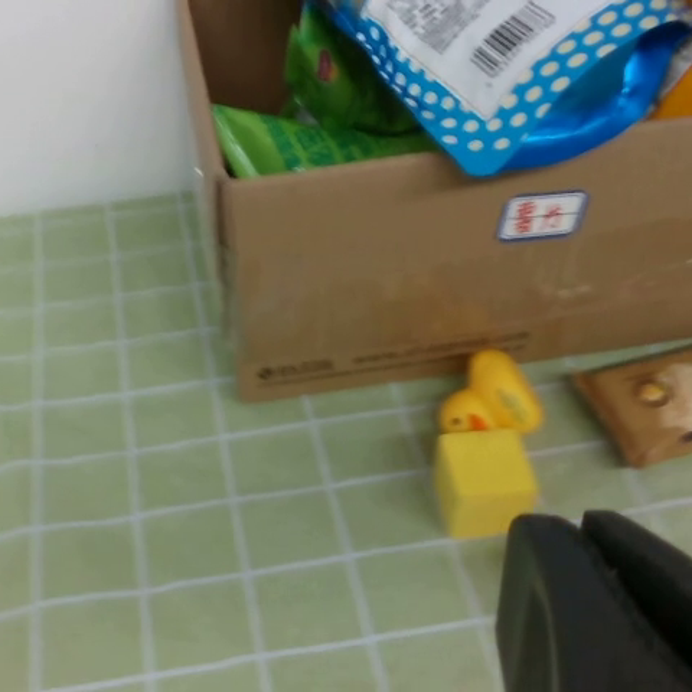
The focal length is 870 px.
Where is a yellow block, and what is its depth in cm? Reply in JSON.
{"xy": [485, 476], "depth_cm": 41.5}
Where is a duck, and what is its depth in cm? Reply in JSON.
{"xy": [498, 400], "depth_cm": 44.8}
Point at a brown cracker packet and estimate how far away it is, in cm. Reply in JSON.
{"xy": [642, 400], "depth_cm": 45.6}
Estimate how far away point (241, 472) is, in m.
0.47
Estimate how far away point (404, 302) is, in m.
0.45
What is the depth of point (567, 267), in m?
0.45
